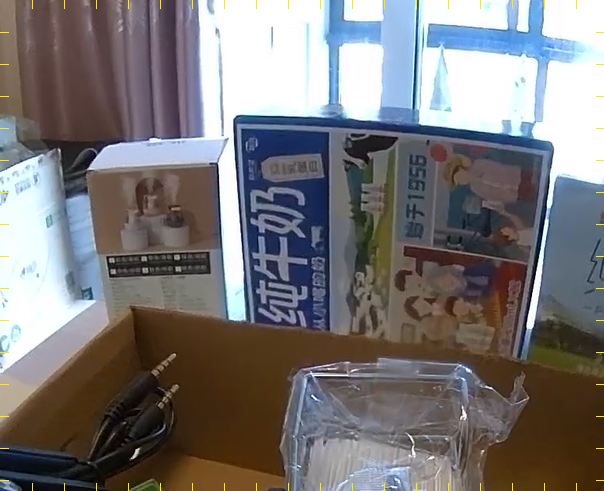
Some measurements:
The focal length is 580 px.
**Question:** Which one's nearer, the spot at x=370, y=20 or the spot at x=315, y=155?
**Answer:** The spot at x=315, y=155.

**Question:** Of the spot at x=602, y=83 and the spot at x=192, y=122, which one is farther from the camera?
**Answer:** The spot at x=602, y=83.

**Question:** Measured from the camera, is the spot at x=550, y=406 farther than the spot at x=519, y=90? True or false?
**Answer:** False.

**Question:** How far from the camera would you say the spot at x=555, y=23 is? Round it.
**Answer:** 2.7m.

